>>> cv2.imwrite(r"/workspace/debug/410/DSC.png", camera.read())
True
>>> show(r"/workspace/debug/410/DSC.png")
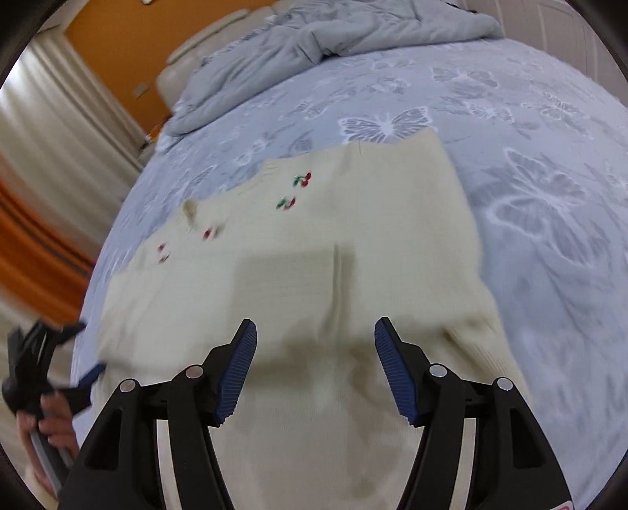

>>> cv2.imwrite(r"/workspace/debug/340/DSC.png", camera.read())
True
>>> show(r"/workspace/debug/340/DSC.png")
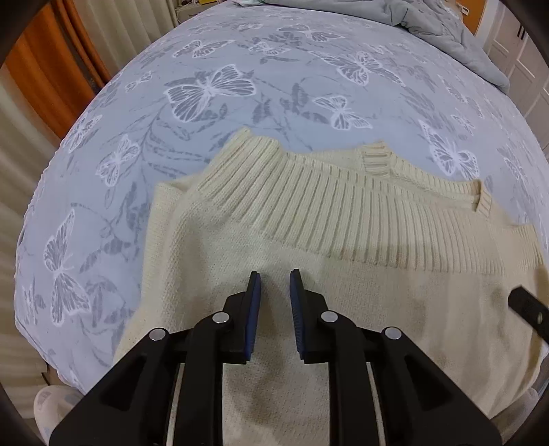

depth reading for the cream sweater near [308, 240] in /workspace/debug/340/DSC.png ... 134 millimetres.
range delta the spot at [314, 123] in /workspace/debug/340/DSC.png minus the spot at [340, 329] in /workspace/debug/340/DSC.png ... 133 millimetres.
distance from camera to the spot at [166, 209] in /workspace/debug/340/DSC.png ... 131 millimetres.
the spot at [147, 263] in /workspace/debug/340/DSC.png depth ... 121 millimetres.
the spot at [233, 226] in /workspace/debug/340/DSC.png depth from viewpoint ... 131 millimetres.
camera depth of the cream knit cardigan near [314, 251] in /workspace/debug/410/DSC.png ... 193 millimetres.
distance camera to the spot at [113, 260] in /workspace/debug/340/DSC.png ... 151 millimetres.
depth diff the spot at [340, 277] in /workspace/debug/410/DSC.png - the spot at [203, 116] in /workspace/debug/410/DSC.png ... -490 millimetres.
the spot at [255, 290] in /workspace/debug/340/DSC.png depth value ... 103 millimetres.
